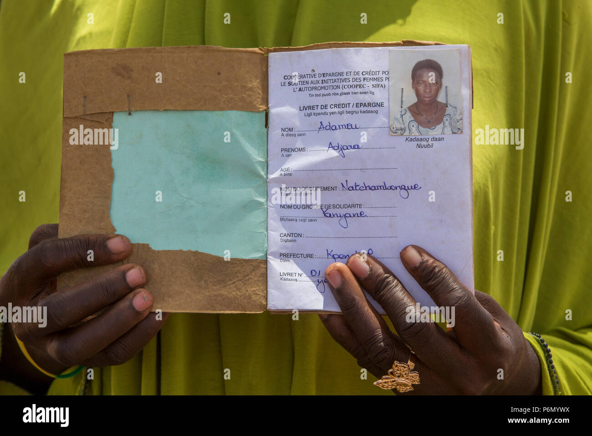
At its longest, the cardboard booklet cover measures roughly 20.8 centimetres.
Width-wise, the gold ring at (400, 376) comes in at 1.9 centimetres.
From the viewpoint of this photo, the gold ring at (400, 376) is 29.5 centimetres away.
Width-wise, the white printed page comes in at 10.8 centimetres.
